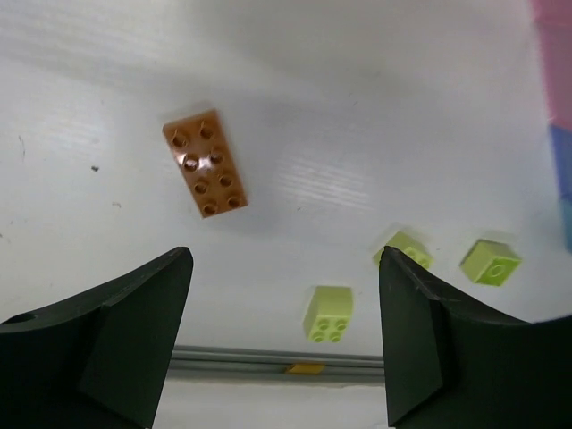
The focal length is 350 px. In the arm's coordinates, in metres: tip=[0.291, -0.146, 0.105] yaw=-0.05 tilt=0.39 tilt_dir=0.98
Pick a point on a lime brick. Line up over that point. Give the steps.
Lime brick: pixel (328, 315)
Going straight down, the gripper lands at: (248, 170)
Error right in the picture ~ 0.058 m
Error up in the picture ~ -0.126 m
Picture right, in the arm's axes = (cos(yaw), sin(yaw)) = (cos(-0.05), sin(-0.05)) = (0.999, -0.050)
Picture up, in the arm's axes = (-sin(yaw), cos(yaw)) = (0.050, 0.999)
Move = error right * picture right + error up * picture up = 0.058 * (0.999, -0.050) + (-0.126) * (0.050, 0.999) = (0.052, -0.129) m
Target = tip + move = (0.291, -0.146) + (0.052, -0.129) = (0.343, -0.275) m
Length of the move = sqrt(0.052**2 + (-0.129)**2) = 0.139 m
Lined up already (within 0.02 m)? 0.139 >= 0.02, so no
